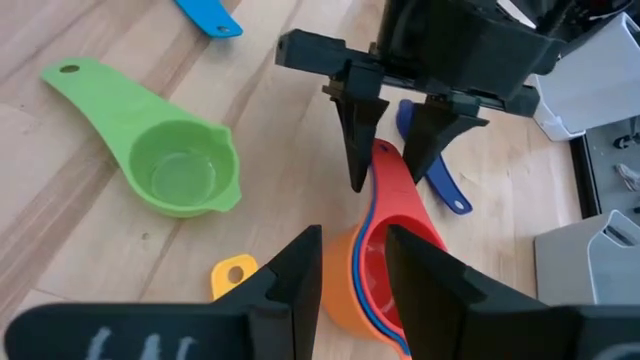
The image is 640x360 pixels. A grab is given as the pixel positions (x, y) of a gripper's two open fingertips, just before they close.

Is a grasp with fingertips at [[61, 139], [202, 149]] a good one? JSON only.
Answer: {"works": false, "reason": "finger_hits_object"}

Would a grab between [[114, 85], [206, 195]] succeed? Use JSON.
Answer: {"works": false, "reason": "too_narrow"}

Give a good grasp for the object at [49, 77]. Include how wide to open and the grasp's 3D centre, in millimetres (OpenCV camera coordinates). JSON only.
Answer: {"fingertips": [[89, 205], [188, 107]], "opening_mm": 86, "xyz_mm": [-107, -19, 195]}

